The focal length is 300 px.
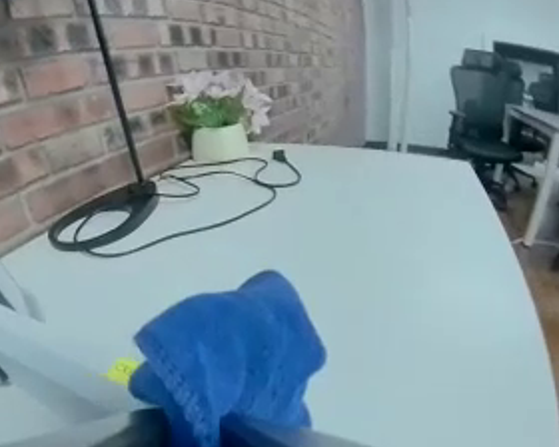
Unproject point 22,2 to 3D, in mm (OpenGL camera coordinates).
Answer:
(-337, 337, -281)

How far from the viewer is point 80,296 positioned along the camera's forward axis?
0.802 feet

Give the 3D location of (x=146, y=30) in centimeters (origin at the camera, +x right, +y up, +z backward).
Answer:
(-24.3, 39.6, -51.6)

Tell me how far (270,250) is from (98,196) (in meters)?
0.348

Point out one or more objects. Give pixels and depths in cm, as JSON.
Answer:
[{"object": "cloth", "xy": [222, 362], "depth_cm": 9.5}, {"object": "strip", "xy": [44, 348], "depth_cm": 13.0}]

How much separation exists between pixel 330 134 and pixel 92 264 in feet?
6.362

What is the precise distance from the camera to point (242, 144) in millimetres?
661

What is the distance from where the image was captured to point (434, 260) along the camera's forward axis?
0.309 metres

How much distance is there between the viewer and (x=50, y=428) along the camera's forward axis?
0.125 meters

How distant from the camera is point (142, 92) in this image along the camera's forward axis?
535 millimetres

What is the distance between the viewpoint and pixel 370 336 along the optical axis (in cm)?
21.9

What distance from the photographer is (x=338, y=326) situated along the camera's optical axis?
227 millimetres

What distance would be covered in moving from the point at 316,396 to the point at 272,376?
3.51 inches

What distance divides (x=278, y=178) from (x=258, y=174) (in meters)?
0.045

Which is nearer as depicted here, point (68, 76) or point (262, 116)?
point (68, 76)

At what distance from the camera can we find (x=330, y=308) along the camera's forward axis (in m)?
0.246

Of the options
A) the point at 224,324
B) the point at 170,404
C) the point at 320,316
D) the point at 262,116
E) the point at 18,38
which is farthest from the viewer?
the point at 262,116

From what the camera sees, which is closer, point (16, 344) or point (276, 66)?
point (16, 344)
